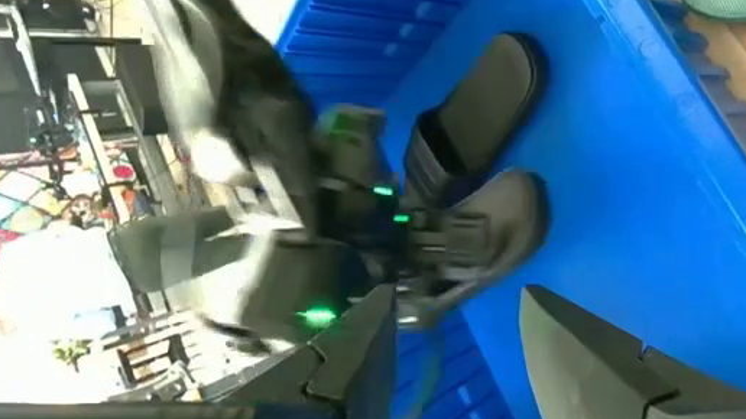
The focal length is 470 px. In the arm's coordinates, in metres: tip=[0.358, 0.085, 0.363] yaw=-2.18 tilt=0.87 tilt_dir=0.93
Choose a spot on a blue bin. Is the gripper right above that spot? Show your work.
Blue bin: pixel (690, 250)
Going straight down, the gripper lands at: (736, 191)
Error right in the image ≈ -0.080 m
Error up in the image ≈ -0.102 m
Image right, in the arm's axes = (cos(yaw), sin(yaw)) = (cos(-2.18), sin(-2.18)) = (-0.572, -0.820)
Image up, in the arm's axes = (-sin(yaw), cos(yaw)) = (0.820, -0.572)
Move = error right * image right + error up * image up = -0.080 * (-0.572, -0.820) + (-0.102) * (0.820, -0.572) = (-0.038, 0.124) m
Target = tip + move = (0.358, 0.085) + (-0.038, 0.124) = (0.320, 0.209) m
Distance to move = sqrt((-0.038)^2 + 0.124^2) = 0.130 m
Lined up (within 0.02 m)? 0.130 >= 0.02, so no
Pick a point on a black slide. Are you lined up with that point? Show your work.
Black slide: pixel (461, 130)
Going straight down, the gripper lands at: (736, 191)
Error right in the image ≈ -0.320 m
Error up in the image ≈ -0.013 m (measured in the arm's xy plane; from this camera angle, the point appears above the landing spot)
Image right, in the arm's axes = (cos(yaw), sin(yaw)) = (cos(-2.18), sin(-2.18)) = (-0.572, -0.820)
Image up, in the arm's axes = (-sin(yaw), cos(yaw)) = (0.820, -0.572)
Move = error right * image right + error up * image up = -0.320 * (-0.572, -0.820) + (-0.013) * (0.820, -0.572) = (0.172, 0.270) m
Target = tip + move = (0.358, 0.085) + (0.172, 0.270) = (0.530, 0.355) m
Distance to move = sqrt(0.172^2 + 0.270^2) = 0.320 m
Lined up (within 0.02 m)? 0.320 >= 0.02, so no
